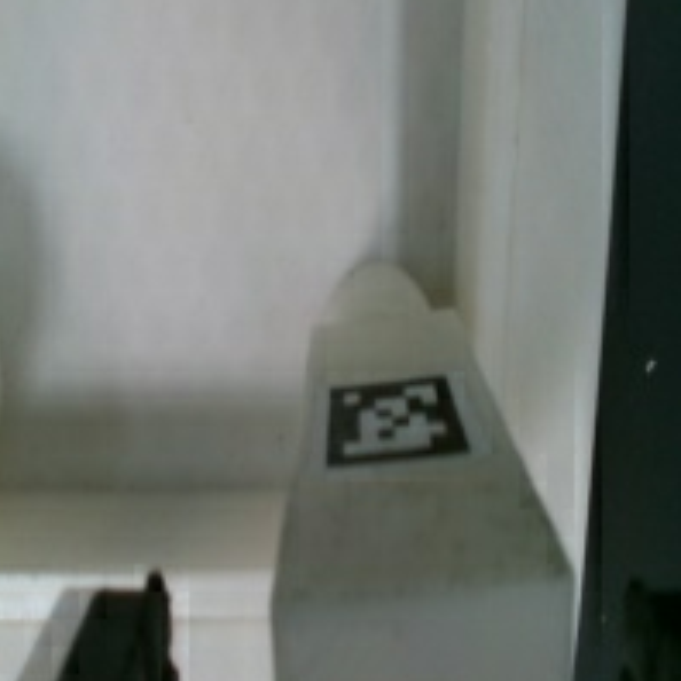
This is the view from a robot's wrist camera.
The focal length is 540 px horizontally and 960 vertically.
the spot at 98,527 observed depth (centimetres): 13.4
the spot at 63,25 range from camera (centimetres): 12.9
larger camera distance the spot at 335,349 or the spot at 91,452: spot at 91,452
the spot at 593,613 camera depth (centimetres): 15.5
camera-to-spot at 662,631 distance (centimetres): 7.2
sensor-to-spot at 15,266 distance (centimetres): 13.7
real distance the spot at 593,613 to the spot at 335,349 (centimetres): 9.8
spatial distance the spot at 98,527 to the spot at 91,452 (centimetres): 1.4
